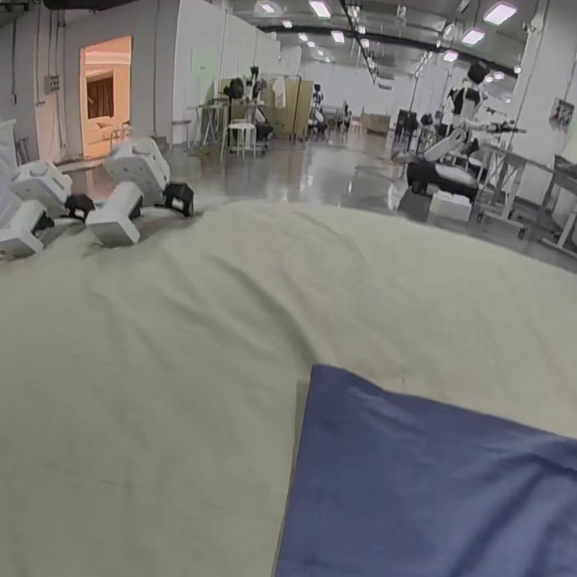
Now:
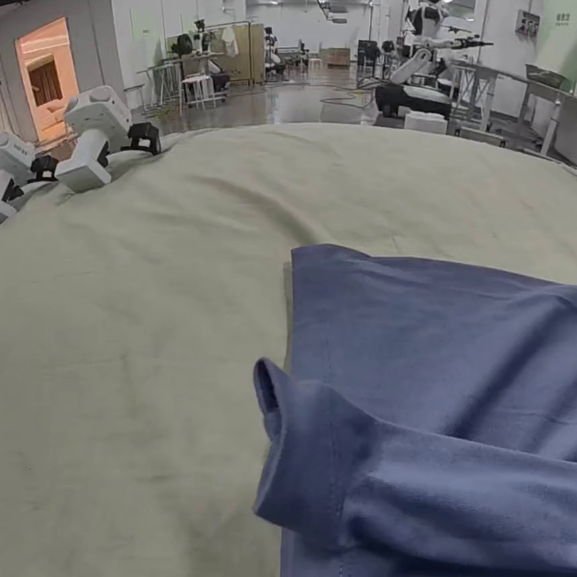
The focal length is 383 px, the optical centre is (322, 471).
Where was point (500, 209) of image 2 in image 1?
[511, 341]
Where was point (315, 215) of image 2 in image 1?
[330, 339]
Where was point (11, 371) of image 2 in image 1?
[14, 461]
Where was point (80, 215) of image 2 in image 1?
[102, 280]
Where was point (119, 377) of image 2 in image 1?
[120, 506]
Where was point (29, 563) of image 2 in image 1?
out of view
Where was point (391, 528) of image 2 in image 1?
out of view
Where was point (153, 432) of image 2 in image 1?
out of view
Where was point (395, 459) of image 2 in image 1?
out of view
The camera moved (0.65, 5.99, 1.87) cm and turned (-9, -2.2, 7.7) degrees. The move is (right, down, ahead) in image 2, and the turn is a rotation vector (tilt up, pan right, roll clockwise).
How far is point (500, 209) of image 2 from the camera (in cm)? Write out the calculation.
Same point in image 1: (511, 341)
Lens distortion: too large to triangulate
Depth by eye ≈ 35.4 cm
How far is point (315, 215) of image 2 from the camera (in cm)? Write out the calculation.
Same point in image 1: (330, 339)
Lens distortion: too large to triangulate
Depth by eye ≈ 31.0 cm
